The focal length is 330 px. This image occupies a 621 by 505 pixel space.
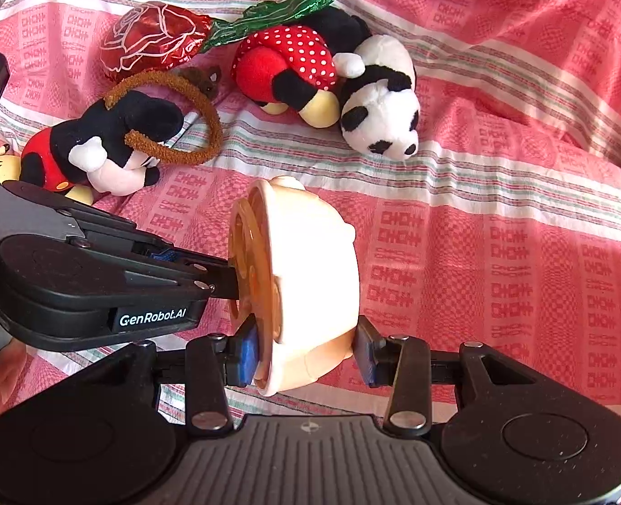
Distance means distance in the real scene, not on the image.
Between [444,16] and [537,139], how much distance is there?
196 mm

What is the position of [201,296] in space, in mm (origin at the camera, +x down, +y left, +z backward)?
(18, 43, -130)

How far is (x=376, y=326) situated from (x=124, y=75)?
35.3 centimetres

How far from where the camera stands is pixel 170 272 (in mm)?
128

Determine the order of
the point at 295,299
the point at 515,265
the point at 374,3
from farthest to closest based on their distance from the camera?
1. the point at 374,3
2. the point at 515,265
3. the point at 295,299

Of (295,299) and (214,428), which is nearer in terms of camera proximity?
(214,428)

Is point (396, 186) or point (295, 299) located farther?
point (396, 186)

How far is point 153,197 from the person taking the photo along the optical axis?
322mm

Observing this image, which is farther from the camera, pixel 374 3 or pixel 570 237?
pixel 374 3

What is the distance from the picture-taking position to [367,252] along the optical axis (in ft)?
0.921

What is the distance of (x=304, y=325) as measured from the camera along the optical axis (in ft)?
0.356

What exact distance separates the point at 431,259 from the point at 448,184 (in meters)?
0.082

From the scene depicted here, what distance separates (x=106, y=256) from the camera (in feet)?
0.366

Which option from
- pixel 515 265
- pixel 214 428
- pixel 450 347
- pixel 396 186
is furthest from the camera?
pixel 396 186

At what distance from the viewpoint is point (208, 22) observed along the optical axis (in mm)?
307

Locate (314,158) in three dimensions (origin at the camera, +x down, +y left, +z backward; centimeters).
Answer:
(-9.5, -0.4, -33.5)

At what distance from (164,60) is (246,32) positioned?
93 millimetres

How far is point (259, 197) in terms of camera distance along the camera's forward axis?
124mm

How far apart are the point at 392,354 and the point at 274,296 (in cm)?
4.1

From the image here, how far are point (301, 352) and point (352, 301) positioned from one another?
0.026 meters

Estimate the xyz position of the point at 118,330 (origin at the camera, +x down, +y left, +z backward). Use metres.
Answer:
(0.024, 0.059, -0.091)

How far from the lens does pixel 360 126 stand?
26.8cm

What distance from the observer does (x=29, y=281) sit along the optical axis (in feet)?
0.215
